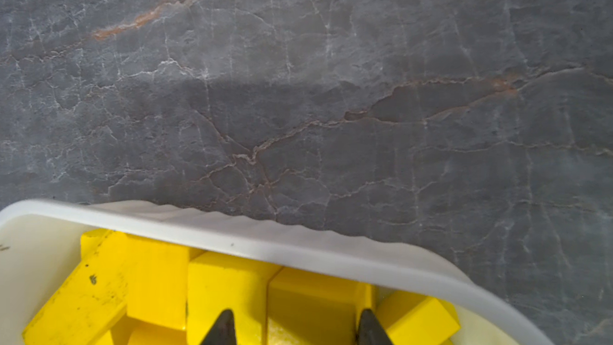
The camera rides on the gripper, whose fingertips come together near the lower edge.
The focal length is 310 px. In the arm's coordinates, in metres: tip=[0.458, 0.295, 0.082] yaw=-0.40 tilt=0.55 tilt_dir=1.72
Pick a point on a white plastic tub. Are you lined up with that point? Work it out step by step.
White plastic tub: at (9, 265)
Where the gripper would land: (298, 322)
Gap right in the image ≈ -0.152 m
Gap up in the image ≈ -0.002 m
Image right, in the arm's axes = (cos(yaw), sin(yaw)) = (cos(-0.40), sin(-0.40)) = (0.921, -0.389)
Image up, in the arm's axes = (-sin(yaw), cos(yaw)) = (0.389, 0.921)
Move = gap right × image right + gap up × image up = -0.152 × (0.921, -0.389) + (-0.002) × (0.389, 0.921) = (-0.141, 0.057) m
Target = tip + move = (0.458, 0.295) + (-0.141, 0.057) = (0.317, 0.352) m
Length of the move = √((-0.141)² + 0.057²) = 0.152 m
Lined up (within 0.02 m)? 0.152 ≥ 0.02, so no
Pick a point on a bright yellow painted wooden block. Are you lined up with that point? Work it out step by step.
Bright yellow painted wooden block: at (85, 307)
Where the gripper would land: (298, 322)
Gap right in the image ≈ -0.109 m
Gap up in the image ≈ -0.018 m (measured in the arm's xy plane; from this camera angle, the point appears above the landing spot)
Image right, in the arm's axes = (cos(yaw), sin(yaw)) = (cos(-0.40), sin(-0.40)) = (0.921, -0.389)
Image up, in the arm's axes = (-sin(yaw), cos(yaw)) = (0.389, 0.921)
Move = gap right × image right + gap up × image up = -0.109 × (0.921, -0.389) + (-0.018) × (0.389, 0.921) = (-0.107, 0.026) m
Target = tip + move = (0.458, 0.295) + (-0.107, 0.026) = (0.351, 0.321) m
Length of the move = √((-0.107)² + 0.026²) = 0.110 m
Lined up (within 0.02 m)? 0.110 ≥ 0.02, so no
